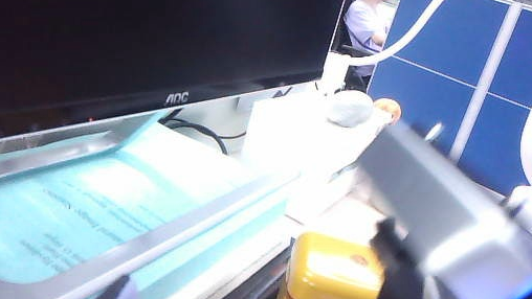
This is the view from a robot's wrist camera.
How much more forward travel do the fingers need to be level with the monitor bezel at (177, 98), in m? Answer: 0.236 m
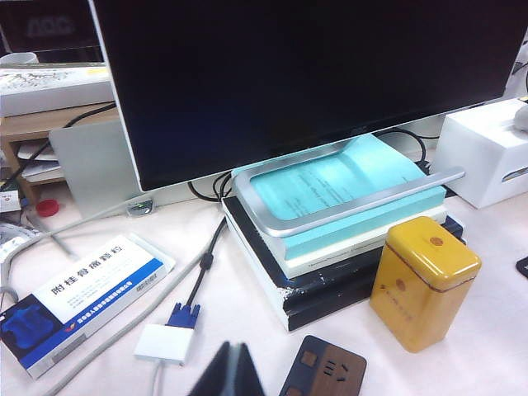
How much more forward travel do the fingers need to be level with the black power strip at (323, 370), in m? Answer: 0.188 m
